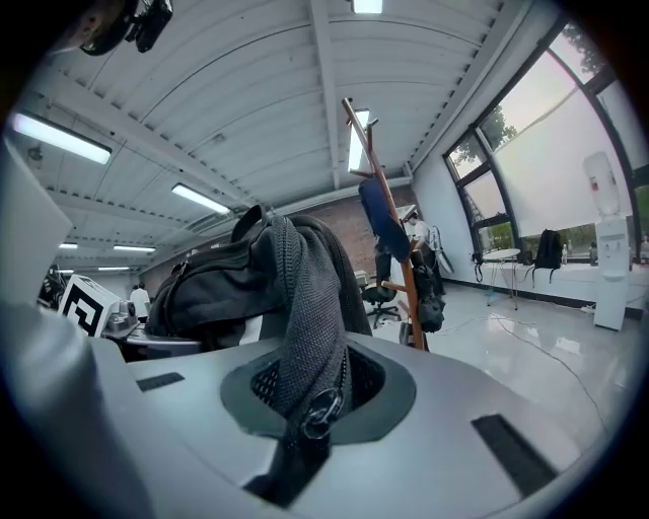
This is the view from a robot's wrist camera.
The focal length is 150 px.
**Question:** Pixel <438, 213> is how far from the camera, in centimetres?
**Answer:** 280.3cm.

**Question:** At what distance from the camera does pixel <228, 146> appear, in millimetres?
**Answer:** 1564mm.

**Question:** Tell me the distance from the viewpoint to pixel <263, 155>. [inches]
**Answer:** 77.3in.

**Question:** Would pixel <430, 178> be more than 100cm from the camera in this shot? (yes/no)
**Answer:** Yes.

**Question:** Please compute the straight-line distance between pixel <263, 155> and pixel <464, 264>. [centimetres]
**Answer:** 404.1cm.

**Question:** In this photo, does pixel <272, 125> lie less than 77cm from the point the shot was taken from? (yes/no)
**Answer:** No.

